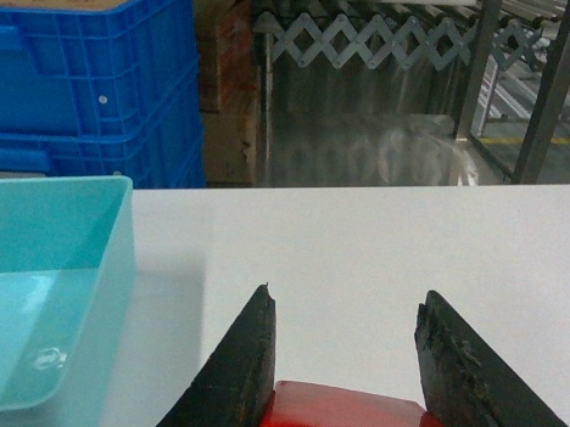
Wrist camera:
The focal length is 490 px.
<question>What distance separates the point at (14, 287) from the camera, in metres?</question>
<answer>0.46</answer>
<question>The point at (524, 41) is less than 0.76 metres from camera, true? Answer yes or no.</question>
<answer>No</answer>
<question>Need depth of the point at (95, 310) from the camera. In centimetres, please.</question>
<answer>32</answer>
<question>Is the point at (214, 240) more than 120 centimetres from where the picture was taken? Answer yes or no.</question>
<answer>No</answer>
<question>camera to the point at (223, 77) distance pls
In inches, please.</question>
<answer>41</answer>
